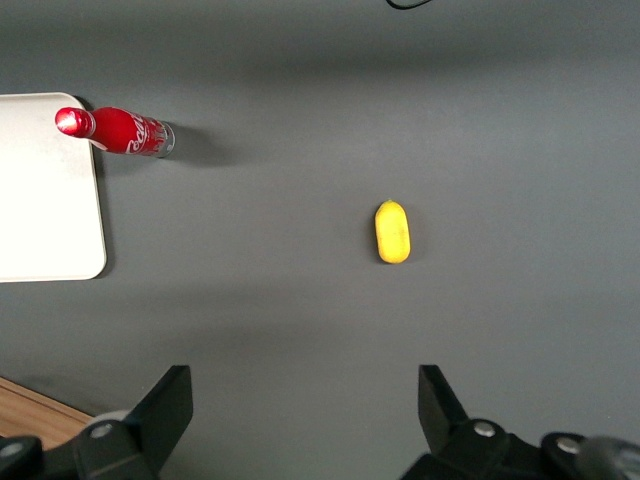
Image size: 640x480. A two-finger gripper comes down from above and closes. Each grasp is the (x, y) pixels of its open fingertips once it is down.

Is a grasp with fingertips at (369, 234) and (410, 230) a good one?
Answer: Yes

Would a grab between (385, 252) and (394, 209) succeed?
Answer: No

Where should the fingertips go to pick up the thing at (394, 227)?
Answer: [[367, 233], [412, 228]]

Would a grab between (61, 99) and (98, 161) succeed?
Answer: Yes

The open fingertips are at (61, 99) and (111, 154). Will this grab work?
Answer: Yes

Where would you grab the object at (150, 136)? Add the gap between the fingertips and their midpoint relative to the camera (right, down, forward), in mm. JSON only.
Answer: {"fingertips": [[76, 88], [112, 156]], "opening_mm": 75, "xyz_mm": [-235, -120, 390]}

